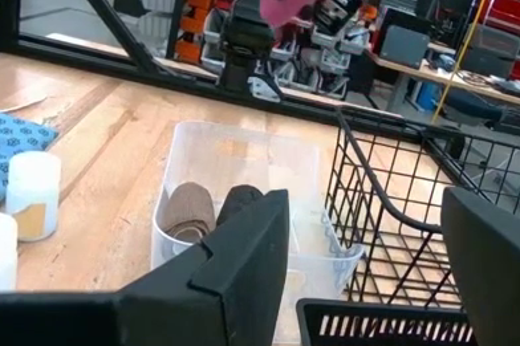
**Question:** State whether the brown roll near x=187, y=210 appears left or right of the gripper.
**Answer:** left

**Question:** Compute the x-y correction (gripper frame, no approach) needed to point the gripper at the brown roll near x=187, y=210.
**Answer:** left 11.6 cm, then down 11.9 cm

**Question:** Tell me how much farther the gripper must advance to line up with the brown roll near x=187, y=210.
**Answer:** 19.6 cm

